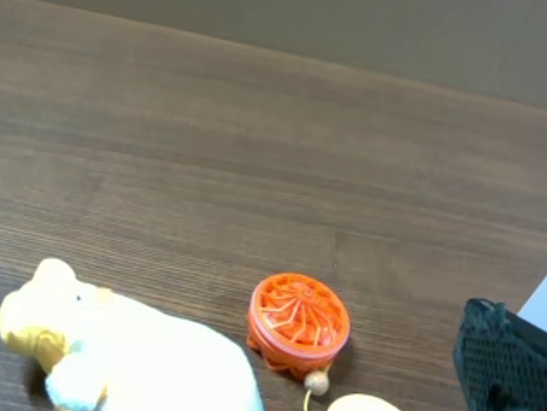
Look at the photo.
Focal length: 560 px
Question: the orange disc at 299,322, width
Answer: I'd estimate 5.0 cm.

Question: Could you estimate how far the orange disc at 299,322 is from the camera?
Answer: The orange disc at 299,322 sits about 28.4 cm away.

